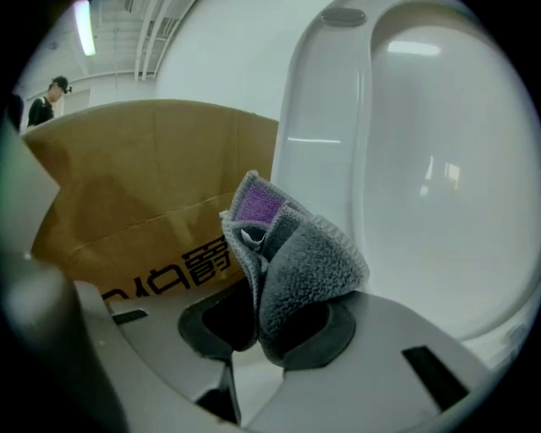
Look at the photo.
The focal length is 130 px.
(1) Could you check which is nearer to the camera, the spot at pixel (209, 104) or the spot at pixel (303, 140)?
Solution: the spot at pixel (303, 140)
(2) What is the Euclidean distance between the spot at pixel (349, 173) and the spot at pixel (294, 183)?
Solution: 4.0 centimeters
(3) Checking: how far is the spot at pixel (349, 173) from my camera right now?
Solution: 7.4 centimeters
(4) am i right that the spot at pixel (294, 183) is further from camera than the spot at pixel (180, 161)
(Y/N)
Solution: N
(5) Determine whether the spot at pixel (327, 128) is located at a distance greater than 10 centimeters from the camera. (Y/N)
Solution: N
